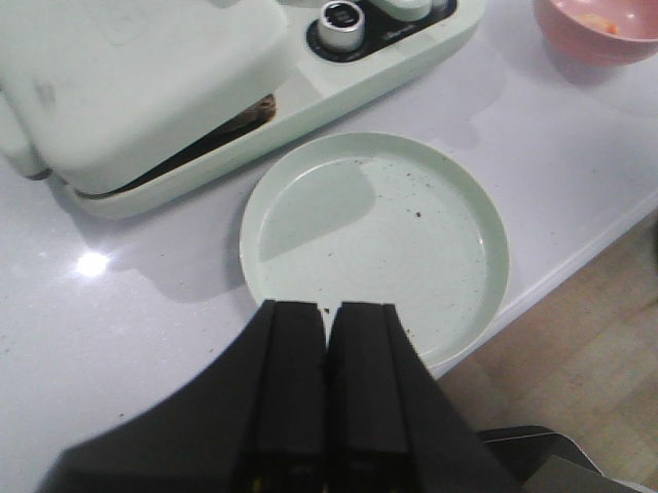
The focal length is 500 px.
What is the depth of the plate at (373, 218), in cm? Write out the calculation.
Physical span ≈ 18.5 cm
Edge pixels: (254, 190), (506, 285)
Span in pixels = √((506 − 254)² + (285 − 190)²) = 269 px
Depth = focal length × physical span / span in pixels = 500 × 18.5 / 269 = 34.4 cm
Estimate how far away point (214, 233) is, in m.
0.36
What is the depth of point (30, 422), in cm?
30.1
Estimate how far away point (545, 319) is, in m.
1.12
